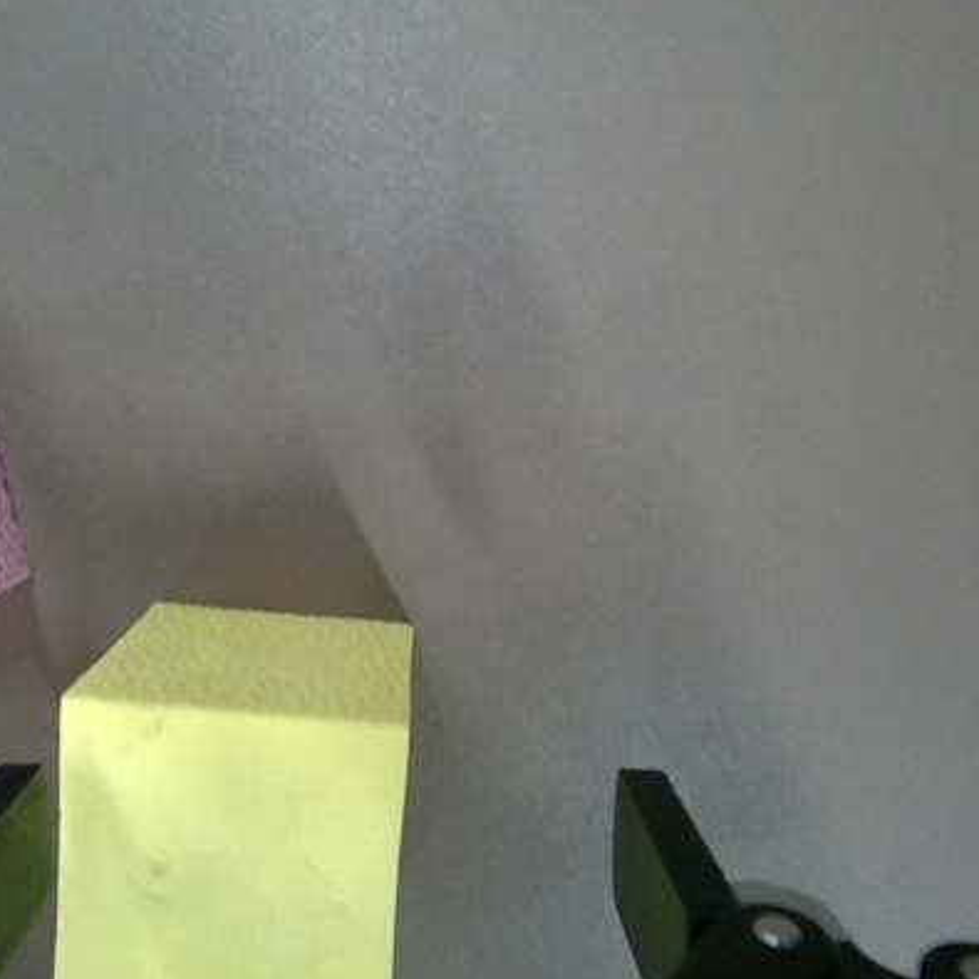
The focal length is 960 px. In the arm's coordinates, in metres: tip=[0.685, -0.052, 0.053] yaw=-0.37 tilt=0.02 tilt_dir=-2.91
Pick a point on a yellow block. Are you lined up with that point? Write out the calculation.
Yellow block: pixel (231, 744)
Where the gripper would land: (331, 822)
Error right in the picture ≈ -0.016 m
Error up in the picture ≈ 0.014 m
Picture right, in the arm's axes = (cos(yaw), sin(yaw)) = (cos(-0.37), sin(-0.37)) = (0.932, -0.362)
Picture up, in the arm's axes = (-sin(yaw), cos(yaw)) = (0.362, 0.932)
Move = error right × picture right + error up × picture up = -0.016 × (0.932, -0.362) + 0.014 × (0.362, 0.932) = (-0.010, 0.019) m
Goal = tip + move = (0.685, -0.052) + (-0.010, 0.019) = (0.675, -0.033) m
Length of the move = √((-0.010)² + 0.019²) = 0.021 m
Lined up (within 0.02 m)? 0.021 ≥ 0.02, so no
